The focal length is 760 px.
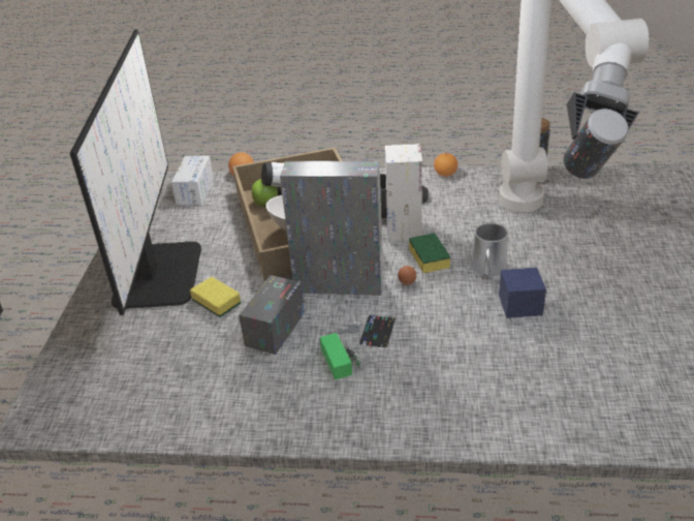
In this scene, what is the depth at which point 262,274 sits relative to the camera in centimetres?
161.0

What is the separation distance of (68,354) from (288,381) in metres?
0.45

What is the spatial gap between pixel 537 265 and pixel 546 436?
1.510ft

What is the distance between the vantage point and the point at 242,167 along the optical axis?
186.1 centimetres

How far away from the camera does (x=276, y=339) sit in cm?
141.2

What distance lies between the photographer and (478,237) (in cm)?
154.2

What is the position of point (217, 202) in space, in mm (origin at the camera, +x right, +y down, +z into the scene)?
(-322, -145, 1872)

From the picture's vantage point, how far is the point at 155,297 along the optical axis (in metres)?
1.57

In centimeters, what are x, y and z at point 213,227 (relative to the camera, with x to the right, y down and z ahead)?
(-31.6, -7.7, 178.1)

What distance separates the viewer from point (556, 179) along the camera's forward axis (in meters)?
1.87

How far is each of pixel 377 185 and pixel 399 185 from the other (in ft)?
0.74

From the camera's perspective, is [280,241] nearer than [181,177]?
Yes

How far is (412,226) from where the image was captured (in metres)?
1.67

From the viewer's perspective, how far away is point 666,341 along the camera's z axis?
1400 mm

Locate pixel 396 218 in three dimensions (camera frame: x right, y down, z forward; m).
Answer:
(0.107, -0.091, 1.660)

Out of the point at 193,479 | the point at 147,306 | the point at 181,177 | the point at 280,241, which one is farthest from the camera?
the point at 193,479

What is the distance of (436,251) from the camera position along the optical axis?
1605mm

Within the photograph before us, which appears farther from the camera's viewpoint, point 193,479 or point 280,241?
point 193,479

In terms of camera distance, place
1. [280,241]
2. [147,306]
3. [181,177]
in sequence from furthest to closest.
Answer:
[181,177]
[280,241]
[147,306]

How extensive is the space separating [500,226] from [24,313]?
6.160 ft

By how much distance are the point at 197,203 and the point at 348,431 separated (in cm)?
81.8

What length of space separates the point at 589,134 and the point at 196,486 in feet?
4.63
